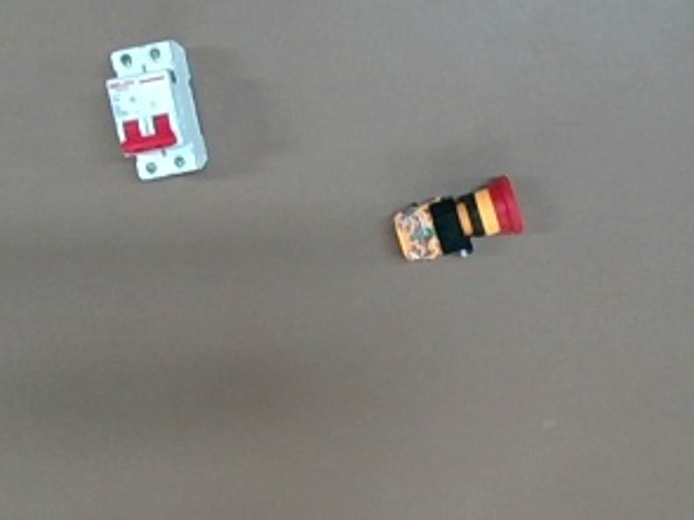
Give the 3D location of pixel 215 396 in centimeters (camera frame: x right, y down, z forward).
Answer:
(-8.9, 9.2, 61.8)

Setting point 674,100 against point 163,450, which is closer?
point 674,100

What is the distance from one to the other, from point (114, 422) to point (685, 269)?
39.6 cm

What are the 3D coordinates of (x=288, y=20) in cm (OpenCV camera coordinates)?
(-3.6, -15.0, 57.0)

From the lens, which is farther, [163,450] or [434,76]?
[163,450]

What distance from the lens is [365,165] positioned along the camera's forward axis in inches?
23.04

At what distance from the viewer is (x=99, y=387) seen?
0.620m

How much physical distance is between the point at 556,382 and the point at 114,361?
0.976ft

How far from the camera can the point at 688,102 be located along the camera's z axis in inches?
22.42

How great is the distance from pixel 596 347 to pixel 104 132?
0.350 meters

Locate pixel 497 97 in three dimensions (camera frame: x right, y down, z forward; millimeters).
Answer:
(95, -103, 574)

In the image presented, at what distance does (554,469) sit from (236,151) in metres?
0.302

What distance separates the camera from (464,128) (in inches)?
22.76

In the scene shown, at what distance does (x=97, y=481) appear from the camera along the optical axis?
0.633 metres

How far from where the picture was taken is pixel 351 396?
0.615 m

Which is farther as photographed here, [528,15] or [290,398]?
[290,398]

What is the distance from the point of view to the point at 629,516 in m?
0.623

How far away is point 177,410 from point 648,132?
36.0 cm

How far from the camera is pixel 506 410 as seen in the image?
0.613 meters

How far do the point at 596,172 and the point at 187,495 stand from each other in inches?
13.86

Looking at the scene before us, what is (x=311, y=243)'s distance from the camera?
0.596 meters
